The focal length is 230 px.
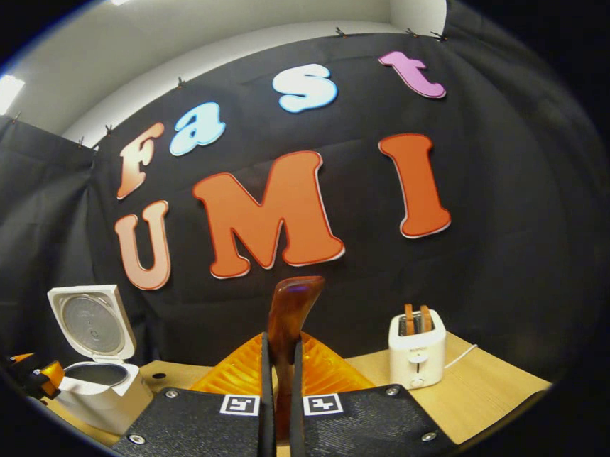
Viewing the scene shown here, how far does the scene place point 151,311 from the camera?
2.137ft

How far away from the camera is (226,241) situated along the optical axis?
58.3 centimetres

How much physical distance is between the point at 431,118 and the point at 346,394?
2.471ft

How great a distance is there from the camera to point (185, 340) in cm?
61.9

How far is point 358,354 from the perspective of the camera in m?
0.560

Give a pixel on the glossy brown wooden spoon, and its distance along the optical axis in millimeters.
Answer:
(287, 318), 112 millimeters

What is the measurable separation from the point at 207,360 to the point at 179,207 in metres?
0.608

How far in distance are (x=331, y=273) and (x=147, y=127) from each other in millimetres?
988

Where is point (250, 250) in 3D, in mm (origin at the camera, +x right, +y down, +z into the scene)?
(-141, 64, 573)

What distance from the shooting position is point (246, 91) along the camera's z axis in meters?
0.630

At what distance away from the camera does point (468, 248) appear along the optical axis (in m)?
0.517

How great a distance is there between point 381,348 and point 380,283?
9.35 inches

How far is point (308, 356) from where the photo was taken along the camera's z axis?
0.344ft

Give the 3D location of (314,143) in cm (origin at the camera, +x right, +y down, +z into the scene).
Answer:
(3.2, -25.8, 57.0)

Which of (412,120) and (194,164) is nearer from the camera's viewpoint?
(412,120)

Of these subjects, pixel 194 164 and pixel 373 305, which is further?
pixel 194 164

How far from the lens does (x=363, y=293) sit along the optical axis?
21.72 inches

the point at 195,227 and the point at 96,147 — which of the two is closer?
the point at 195,227
